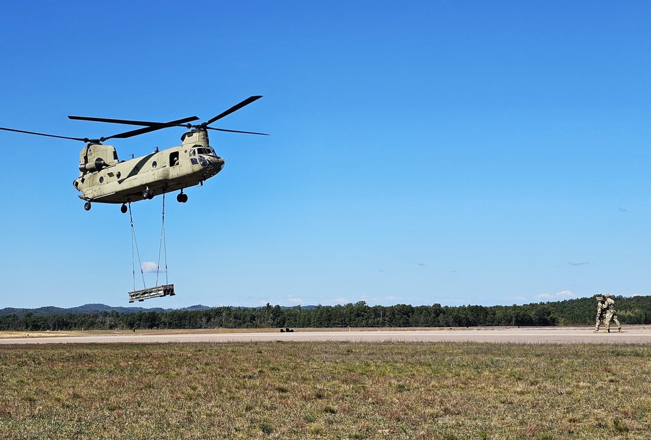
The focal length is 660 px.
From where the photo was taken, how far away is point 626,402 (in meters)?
16.8

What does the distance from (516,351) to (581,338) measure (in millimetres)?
11644

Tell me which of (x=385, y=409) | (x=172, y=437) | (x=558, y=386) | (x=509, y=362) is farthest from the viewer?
(x=509, y=362)

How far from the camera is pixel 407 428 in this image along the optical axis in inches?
568

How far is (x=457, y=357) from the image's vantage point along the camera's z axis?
29578mm

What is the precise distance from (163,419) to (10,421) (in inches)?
141

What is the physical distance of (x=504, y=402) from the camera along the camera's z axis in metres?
17.5

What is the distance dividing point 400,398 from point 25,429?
950cm

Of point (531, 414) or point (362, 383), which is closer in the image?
point (531, 414)

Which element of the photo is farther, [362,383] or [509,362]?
[509,362]

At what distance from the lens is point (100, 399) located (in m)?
18.9

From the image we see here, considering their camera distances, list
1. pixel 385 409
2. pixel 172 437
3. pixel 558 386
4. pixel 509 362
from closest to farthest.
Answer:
1. pixel 172 437
2. pixel 385 409
3. pixel 558 386
4. pixel 509 362

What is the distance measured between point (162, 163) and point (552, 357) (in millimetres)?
22357

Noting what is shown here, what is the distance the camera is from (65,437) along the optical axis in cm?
1399

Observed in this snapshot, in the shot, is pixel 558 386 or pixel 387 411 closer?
pixel 387 411

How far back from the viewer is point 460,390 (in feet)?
64.6

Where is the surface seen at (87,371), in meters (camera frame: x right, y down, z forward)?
(-9.24, 5.91, 25.75)

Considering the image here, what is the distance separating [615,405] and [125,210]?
103 feet

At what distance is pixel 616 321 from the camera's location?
4734 centimetres

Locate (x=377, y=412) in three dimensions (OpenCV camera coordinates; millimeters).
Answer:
(1292, 4744, 16344)

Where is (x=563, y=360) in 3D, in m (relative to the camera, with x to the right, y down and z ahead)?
(9.59, 5.68, 26.70)

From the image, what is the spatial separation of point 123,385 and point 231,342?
25.8 meters

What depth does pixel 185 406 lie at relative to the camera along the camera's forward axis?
696 inches
